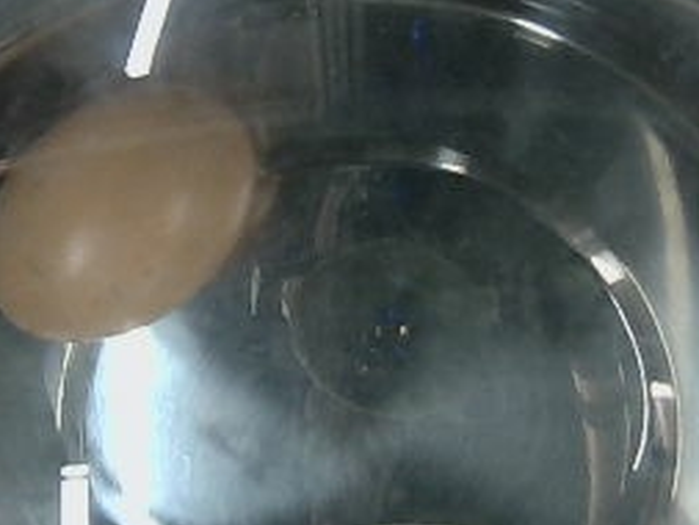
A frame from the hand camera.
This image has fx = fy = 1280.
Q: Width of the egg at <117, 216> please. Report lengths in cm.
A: About 5.2 cm
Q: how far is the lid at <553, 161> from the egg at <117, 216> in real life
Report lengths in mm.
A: About 81 mm
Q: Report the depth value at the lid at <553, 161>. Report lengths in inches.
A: About 9.4 in
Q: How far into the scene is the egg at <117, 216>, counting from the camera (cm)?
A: About 22.3 cm
